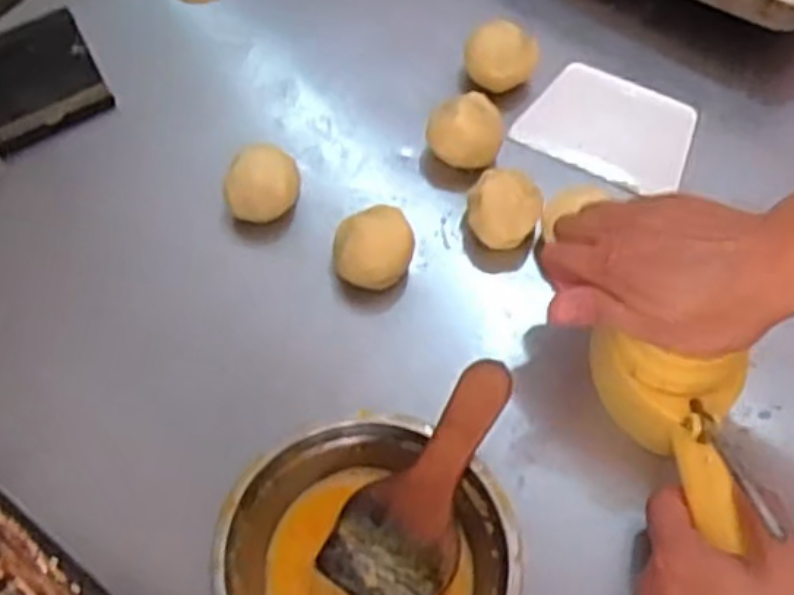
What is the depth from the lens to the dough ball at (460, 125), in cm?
68.1
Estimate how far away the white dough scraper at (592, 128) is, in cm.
70.7
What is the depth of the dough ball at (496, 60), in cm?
71.7
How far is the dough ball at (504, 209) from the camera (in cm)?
64.8
